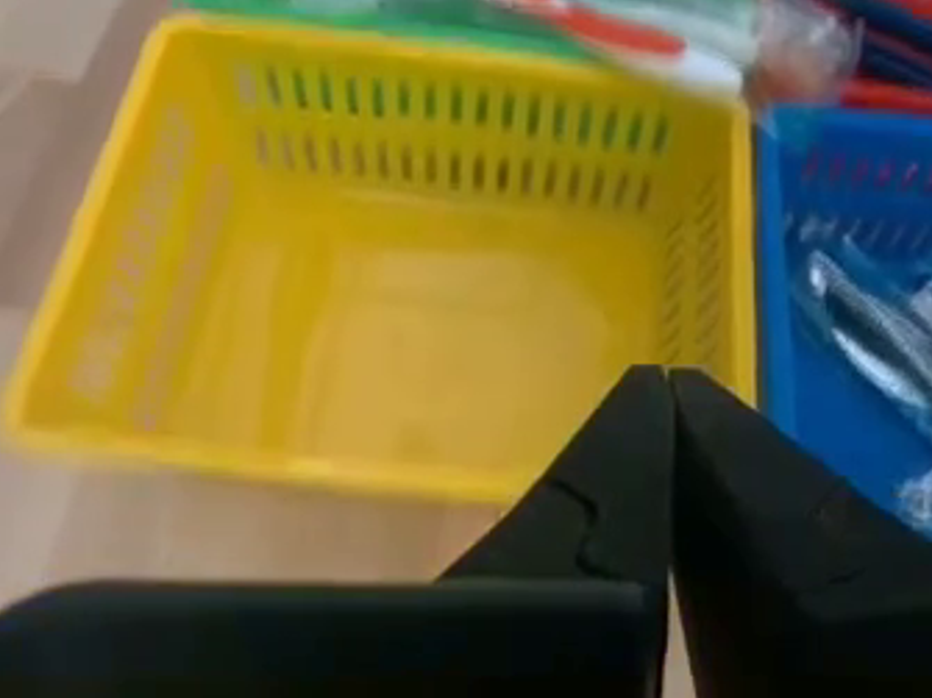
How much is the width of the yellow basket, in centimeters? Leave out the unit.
15.2
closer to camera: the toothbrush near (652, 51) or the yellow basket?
toothbrush
